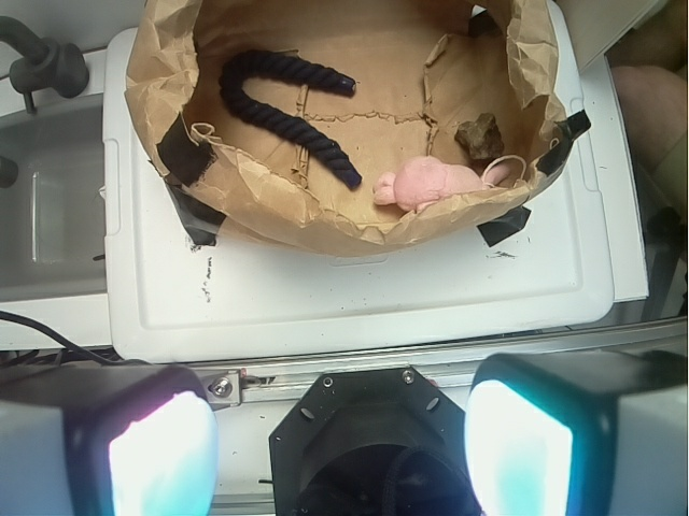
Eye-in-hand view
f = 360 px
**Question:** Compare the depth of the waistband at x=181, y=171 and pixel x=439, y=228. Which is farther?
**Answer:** Not in the image

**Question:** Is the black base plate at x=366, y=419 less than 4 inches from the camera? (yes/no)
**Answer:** No

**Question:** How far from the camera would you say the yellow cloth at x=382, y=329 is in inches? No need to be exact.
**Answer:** No yellow cloth in this image

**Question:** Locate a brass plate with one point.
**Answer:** No brass plate visible

